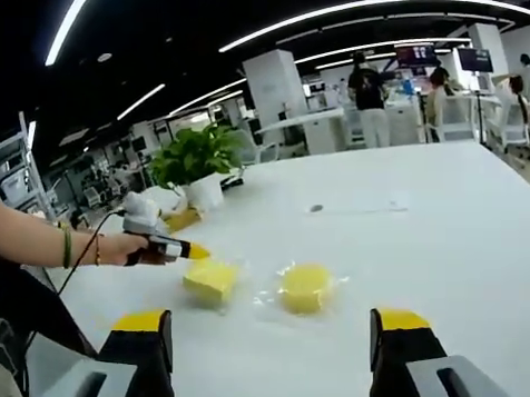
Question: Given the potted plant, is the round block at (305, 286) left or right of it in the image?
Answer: right

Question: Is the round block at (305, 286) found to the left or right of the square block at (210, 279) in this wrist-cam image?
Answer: right

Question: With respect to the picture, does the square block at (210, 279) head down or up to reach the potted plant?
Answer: up

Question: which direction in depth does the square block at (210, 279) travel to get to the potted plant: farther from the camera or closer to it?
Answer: farther

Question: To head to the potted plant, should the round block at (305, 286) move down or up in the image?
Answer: up

